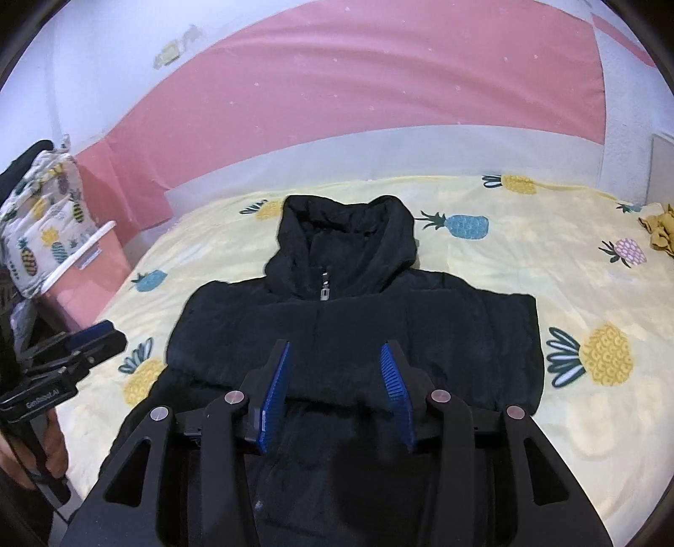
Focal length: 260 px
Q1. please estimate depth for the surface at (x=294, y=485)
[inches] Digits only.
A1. 7.0

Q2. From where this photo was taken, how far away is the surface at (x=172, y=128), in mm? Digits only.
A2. 726

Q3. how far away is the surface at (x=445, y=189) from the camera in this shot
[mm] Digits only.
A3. 622

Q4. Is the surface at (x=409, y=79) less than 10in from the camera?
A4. no

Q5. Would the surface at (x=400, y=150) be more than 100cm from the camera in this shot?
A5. no

